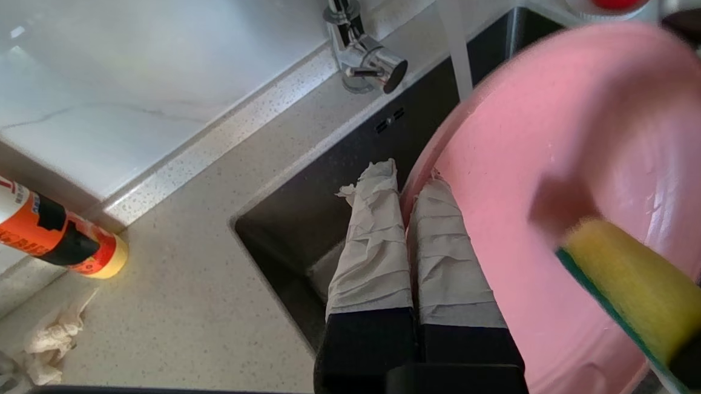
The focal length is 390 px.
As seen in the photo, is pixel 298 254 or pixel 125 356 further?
pixel 298 254

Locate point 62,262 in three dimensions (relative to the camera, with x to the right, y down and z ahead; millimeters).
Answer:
(-319, 73, 444)

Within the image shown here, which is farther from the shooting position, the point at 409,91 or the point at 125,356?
the point at 409,91

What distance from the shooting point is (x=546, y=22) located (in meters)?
0.548

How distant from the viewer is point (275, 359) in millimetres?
402

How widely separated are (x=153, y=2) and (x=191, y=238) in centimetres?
27.3

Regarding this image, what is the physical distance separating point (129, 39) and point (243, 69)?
0.135 meters

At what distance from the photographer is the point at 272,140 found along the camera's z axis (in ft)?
1.848

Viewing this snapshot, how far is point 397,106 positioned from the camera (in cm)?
56.9

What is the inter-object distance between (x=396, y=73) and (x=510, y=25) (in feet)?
0.821

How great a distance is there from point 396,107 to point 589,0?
0.289 metres

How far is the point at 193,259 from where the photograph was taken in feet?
1.627

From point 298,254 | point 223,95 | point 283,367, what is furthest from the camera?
point 298,254

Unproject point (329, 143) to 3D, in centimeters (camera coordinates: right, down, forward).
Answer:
(-2.8, -7.4, 54.1)

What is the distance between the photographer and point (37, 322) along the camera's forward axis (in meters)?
0.494

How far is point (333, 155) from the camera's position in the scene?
55.2cm

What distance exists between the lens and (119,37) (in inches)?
15.69
